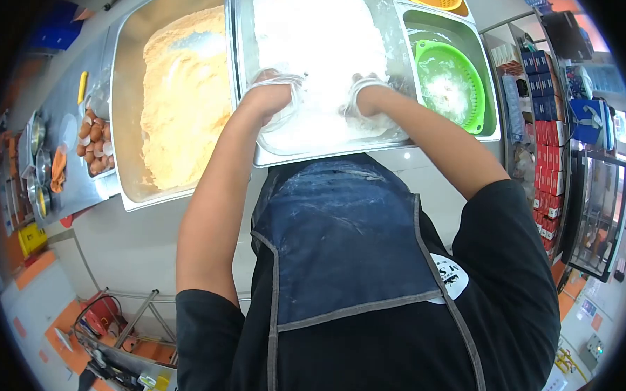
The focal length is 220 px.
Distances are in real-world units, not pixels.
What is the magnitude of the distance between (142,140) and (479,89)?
855 millimetres

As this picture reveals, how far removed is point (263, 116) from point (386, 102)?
0.207 metres

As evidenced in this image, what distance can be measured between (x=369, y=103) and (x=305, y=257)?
0.288 meters

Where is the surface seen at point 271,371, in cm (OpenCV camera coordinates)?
(-3.8, 15.9, 14.3)

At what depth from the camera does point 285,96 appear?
11.10 inches

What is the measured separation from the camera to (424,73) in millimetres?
378

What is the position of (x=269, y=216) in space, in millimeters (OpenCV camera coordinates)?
(-73, 36, 354)

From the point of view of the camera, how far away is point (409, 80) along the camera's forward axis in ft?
1.122

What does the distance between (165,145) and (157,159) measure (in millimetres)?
43

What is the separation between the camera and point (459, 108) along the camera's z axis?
15.74 inches

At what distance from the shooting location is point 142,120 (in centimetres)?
39.9

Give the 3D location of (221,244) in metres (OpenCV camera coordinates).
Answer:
(-0.122, 0.065, 0.263)

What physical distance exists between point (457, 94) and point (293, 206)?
0.464 metres

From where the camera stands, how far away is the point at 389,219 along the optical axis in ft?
0.970

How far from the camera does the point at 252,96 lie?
266 millimetres

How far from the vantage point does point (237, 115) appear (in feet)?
0.874

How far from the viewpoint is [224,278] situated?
0.254 meters
